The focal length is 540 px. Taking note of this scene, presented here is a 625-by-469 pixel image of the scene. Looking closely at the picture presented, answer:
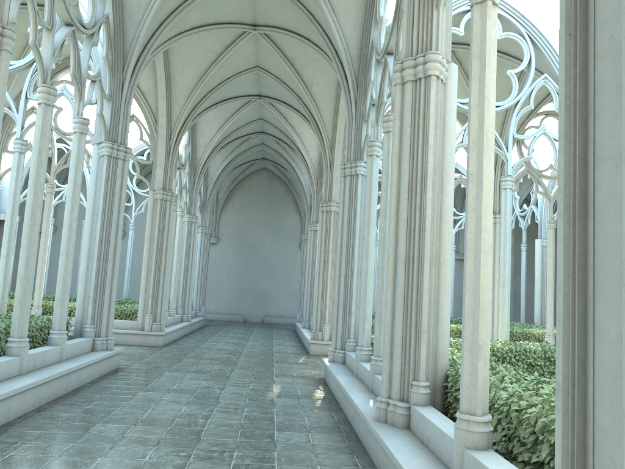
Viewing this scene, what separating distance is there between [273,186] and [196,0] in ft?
56.8

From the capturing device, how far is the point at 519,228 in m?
28.4

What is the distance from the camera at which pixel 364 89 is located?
10.2m

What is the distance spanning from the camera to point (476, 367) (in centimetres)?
375

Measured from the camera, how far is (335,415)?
7.11 m

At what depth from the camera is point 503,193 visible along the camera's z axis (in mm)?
10514

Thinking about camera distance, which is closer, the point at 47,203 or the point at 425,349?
the point at 425,349

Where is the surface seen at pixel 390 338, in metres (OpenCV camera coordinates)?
(0.78, 1.04, 5.42)

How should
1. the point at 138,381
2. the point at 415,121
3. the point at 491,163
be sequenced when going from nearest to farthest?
the point at 491,163 → the point at 415,121 → the point at 138,381

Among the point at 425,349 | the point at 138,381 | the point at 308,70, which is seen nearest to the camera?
the point at 425,349

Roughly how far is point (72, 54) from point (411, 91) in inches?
211

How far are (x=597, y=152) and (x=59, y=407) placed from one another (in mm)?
6700

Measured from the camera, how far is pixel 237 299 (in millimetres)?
26924

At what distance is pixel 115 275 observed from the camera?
9788mm

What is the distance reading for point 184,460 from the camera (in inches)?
194

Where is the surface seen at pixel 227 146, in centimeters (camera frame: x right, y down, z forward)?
(-320, -329, 2035)

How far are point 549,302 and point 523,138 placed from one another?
20.9 feet

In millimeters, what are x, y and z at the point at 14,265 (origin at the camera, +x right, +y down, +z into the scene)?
(-14502, 1499, 26327)

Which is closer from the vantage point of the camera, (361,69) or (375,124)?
(375,124)

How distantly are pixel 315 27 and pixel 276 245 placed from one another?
17.5 m

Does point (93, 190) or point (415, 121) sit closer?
point (415, 121)

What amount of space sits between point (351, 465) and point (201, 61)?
11314 mm

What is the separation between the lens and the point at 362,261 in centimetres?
850
